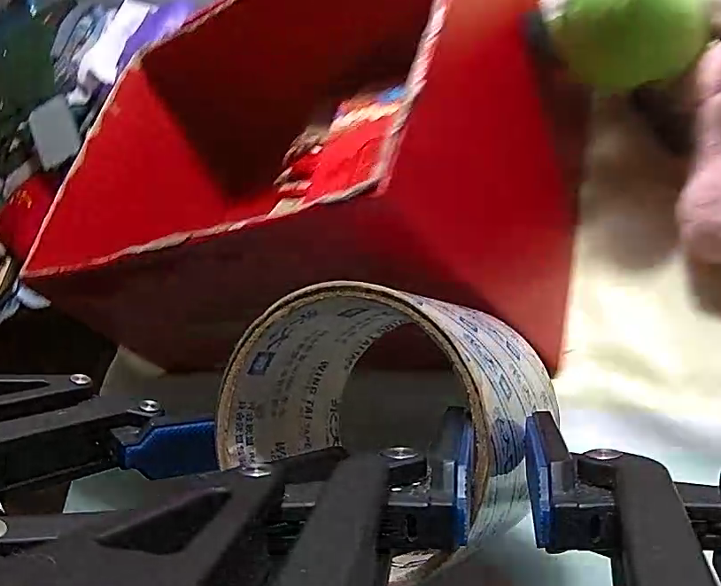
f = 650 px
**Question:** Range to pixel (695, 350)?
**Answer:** 23 centimeters.

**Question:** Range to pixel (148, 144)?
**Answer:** 46 centimeters.

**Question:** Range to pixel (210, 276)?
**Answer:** 27 centimeters.

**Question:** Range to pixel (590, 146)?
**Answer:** 32 centimeters.

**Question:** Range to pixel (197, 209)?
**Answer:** 49 centimeters.

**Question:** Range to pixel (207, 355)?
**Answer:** 38 centimeters.

